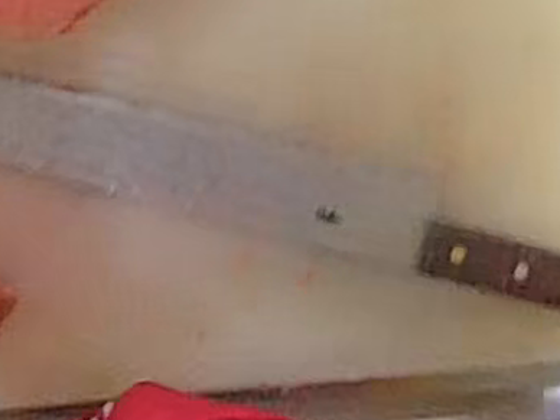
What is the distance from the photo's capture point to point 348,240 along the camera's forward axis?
0.468m

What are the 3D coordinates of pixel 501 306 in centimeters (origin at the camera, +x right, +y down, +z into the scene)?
(10.5, 4.6, 48.4)

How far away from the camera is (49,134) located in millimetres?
442

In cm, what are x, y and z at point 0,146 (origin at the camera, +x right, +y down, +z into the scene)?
(-12.4, -2.8, 44.1)

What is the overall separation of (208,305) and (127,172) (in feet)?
0.233

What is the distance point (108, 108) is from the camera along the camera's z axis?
1.453 ft

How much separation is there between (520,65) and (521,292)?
107 mm

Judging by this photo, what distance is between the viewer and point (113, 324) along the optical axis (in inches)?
17.92

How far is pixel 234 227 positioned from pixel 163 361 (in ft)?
0.227

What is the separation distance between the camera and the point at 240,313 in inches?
18.21

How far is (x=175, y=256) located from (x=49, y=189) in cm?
6.4

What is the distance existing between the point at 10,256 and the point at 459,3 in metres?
0.235

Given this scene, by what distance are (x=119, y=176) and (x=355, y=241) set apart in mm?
113

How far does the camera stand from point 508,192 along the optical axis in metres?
0.476

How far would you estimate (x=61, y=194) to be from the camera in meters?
0.447

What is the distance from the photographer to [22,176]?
0.444m

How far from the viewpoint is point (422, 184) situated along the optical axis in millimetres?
471

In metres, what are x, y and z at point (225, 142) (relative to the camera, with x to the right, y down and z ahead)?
(-0.025, -0.031, 0.453)
